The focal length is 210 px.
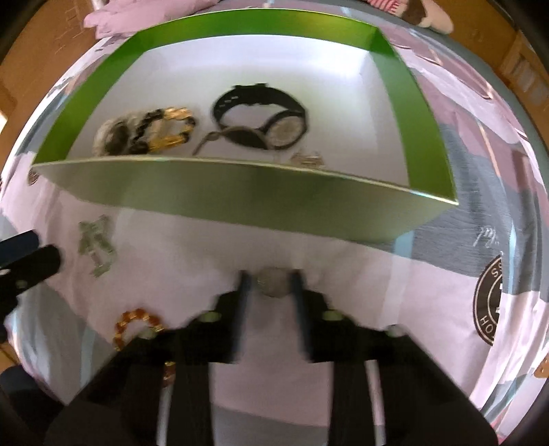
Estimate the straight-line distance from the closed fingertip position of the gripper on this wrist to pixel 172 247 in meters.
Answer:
0.07

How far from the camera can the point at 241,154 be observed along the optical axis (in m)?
0.15

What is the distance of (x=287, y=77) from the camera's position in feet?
0.59

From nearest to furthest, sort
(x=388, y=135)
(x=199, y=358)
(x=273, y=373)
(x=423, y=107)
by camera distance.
(x=199, y=358), (x=423, y=107), (x=273, y=373), (x=388, y=135)

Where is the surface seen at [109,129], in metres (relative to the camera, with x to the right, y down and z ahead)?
(-0.129, -0.075, 0.119)

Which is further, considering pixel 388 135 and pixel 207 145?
pixel 207 145

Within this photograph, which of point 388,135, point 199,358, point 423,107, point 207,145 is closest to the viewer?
point 199,358

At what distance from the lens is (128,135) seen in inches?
5.69

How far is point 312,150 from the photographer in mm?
151

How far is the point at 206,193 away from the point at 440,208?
10.3 cm

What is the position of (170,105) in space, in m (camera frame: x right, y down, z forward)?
(-0.102, -0.119, 0.172)

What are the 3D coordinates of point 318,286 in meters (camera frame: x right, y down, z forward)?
(0.029, 0.038, 0.123)

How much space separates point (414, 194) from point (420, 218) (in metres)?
0.03

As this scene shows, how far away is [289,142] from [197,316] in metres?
0.12

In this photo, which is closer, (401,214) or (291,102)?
(401,214)

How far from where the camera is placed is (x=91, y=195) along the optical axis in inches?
4.76

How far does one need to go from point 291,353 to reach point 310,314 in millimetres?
52

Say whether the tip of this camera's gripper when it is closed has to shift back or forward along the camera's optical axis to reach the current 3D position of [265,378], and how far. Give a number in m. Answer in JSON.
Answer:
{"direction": "back", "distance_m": 0.025}

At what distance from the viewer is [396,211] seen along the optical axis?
0.260 feet

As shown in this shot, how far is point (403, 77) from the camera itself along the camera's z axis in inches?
3.82

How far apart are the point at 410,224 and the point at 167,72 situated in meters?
0.30

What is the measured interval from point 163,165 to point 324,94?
0.17 metres

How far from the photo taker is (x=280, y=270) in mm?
122

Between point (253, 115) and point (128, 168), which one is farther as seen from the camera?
point (253, 115)

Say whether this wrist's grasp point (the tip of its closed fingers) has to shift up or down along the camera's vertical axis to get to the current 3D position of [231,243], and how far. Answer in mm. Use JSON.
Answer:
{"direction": "up", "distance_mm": 24}

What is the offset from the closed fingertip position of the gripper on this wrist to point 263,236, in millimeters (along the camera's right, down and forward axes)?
(-6, -28, 3)

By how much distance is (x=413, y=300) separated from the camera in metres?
0.12
